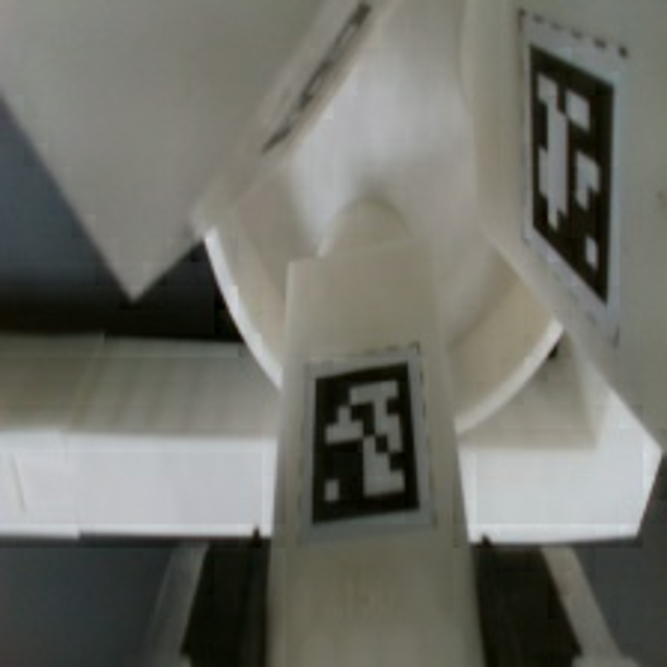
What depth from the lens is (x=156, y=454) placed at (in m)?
0.14

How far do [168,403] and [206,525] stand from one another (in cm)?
2.4

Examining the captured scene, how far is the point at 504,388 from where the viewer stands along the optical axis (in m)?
0.14

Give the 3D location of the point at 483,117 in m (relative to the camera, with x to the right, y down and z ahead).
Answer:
(0.039, -0.032, 0.126)

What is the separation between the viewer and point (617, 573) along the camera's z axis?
194 mm

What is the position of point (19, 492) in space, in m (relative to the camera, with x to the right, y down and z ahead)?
(-0.094, 0.027, 0.139)

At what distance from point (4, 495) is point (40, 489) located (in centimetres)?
1.1

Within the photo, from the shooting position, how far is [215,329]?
15.9cm

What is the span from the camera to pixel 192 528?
0.14 meters

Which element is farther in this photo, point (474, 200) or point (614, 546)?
point (614, 546)

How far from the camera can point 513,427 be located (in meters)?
0.14

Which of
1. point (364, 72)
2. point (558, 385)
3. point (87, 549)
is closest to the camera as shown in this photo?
point (364, 72)

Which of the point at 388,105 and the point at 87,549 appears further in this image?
the point at 87,549

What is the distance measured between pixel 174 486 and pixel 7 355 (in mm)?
65

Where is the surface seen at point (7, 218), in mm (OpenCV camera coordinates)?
(-104, -19, 147)

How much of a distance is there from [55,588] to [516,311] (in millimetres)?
186

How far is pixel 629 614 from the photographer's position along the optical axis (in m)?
0.20

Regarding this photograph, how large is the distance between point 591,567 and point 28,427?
20.4cm

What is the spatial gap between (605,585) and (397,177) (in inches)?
5.48

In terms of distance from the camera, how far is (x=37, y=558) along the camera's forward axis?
7.35 inches

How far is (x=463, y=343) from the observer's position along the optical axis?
148 millimetres

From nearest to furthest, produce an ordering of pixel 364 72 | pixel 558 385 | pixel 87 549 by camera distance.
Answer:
pixel 364 72 < pixel 558 385 < pixel 87 549

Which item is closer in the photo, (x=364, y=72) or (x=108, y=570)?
(x=364, y=72)
